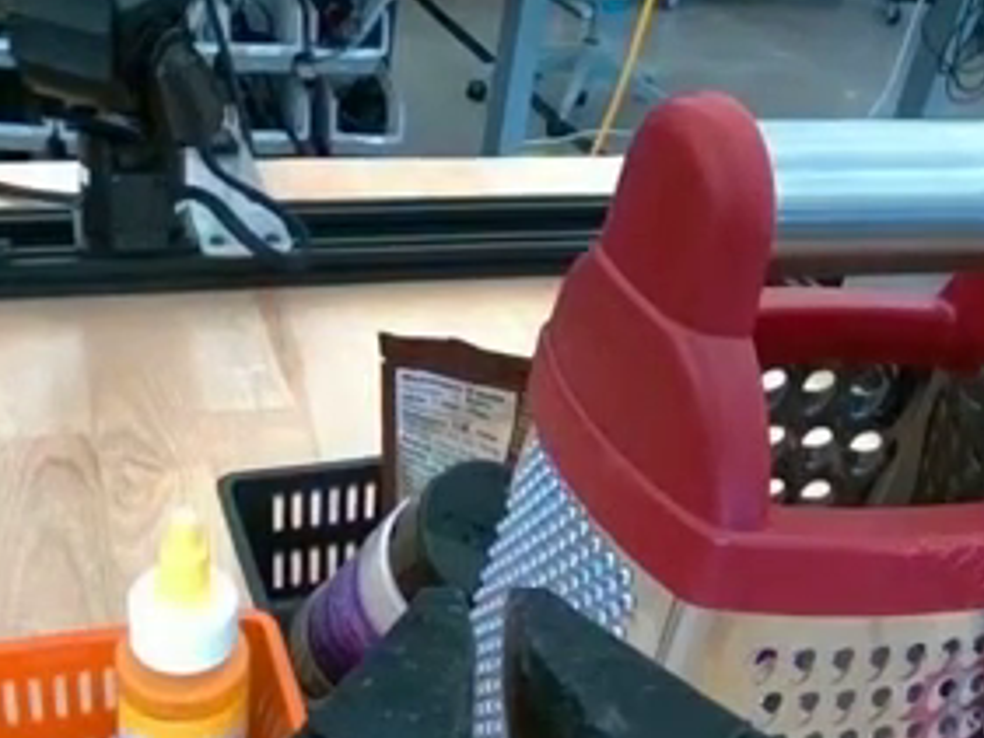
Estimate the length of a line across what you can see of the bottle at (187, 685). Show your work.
Physical span ≈ 3.2 cm
Endpoints: (120, 685), (246, 685)
Apparent span = 246 - 120 = 126 px
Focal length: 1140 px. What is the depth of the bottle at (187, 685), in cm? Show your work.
Depth = focal length * physical span / apparent span = 1140 * 3.2 / 126 = 29.0 cm
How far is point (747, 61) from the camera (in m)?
3.892
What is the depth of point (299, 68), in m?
2.146
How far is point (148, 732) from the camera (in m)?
0.290
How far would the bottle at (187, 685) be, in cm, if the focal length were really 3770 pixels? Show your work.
Depth = focal length * physical span / apparent span = 3770 * 3.2 / 126 = 95.7 cm
